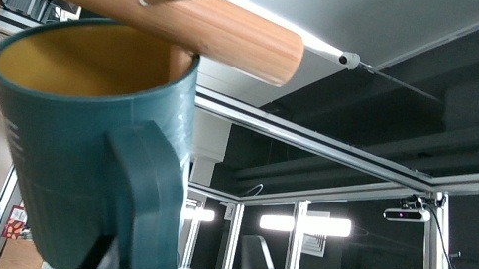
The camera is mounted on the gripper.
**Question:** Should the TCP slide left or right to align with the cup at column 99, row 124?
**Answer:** left

